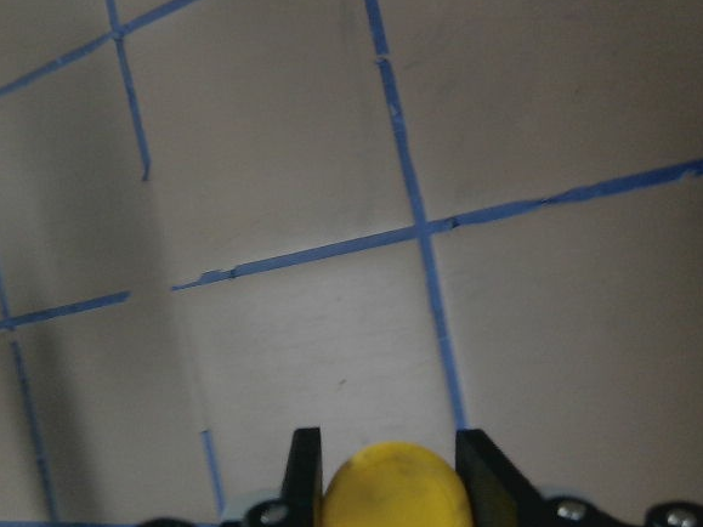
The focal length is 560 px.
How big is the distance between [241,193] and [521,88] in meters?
0.243

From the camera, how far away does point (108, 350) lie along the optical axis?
1.894 feet

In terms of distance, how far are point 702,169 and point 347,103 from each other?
0.248 meters

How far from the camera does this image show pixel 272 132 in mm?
469

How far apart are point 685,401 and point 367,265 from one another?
241 mm

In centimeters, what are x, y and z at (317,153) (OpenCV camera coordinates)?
(-2.7, -8.9, 45.5)

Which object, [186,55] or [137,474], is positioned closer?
[186,55]

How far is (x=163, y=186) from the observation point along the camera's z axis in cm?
52.1

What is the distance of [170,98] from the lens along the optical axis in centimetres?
50.4

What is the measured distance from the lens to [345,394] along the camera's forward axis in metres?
0.476

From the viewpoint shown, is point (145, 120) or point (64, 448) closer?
point (145, 120)

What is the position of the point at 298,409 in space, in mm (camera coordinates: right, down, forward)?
(-47, 128, 497)

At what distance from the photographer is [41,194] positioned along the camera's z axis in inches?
23.01

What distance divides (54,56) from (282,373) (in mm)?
383

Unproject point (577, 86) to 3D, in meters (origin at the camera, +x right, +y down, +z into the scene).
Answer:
(0.150, -0.118, 0.375)

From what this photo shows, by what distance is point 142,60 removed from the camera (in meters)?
0.509

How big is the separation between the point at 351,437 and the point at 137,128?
0.341 m

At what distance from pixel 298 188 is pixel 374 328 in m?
0.131

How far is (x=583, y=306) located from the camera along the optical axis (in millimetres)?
393

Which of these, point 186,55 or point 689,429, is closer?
point 689,429

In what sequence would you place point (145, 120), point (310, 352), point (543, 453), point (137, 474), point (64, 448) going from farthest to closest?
point (64, 448)
point (137, 474)
point (145, 120)
point (310, 352)
point (543, 453)

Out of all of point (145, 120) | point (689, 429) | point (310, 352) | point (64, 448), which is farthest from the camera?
point (64, 448)

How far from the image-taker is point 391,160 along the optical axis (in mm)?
432
